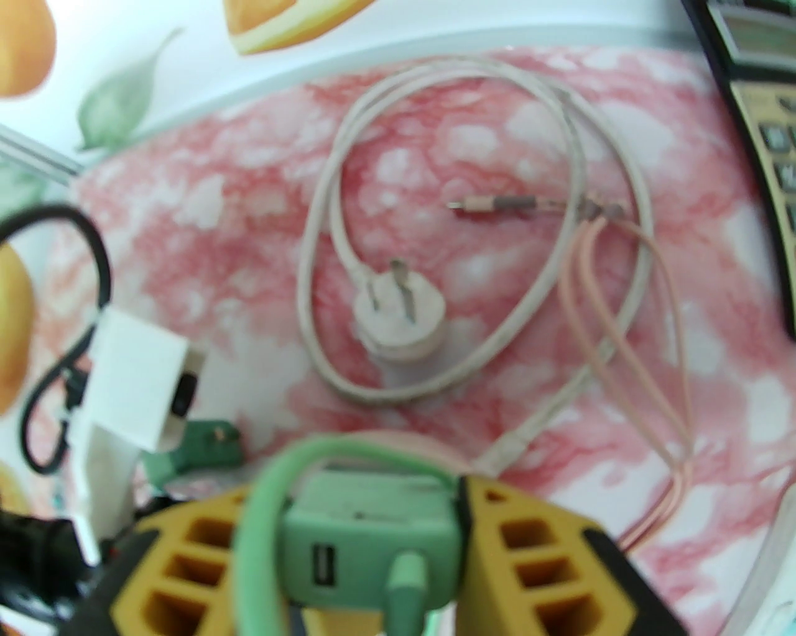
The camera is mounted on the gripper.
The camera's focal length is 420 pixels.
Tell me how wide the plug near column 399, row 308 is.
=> roughly 38 millimetres
